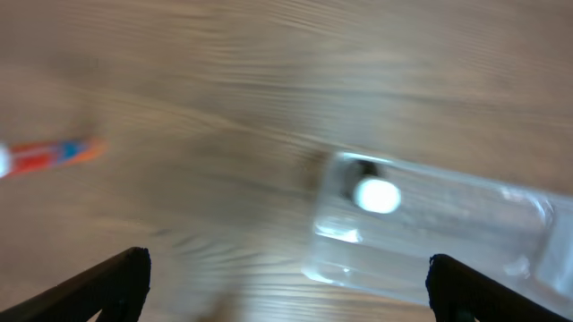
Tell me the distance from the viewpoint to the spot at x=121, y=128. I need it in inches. Maybe 14.3 inches.
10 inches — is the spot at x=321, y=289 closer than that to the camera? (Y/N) N
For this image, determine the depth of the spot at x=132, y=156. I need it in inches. It's about 14.5 inches away.
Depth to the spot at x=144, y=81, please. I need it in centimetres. 35.4 centimetres from the camera.
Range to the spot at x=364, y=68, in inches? It's roughly 13.8 inches from the lens.
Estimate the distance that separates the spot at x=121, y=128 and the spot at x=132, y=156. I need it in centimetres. ~3.8 centimetres
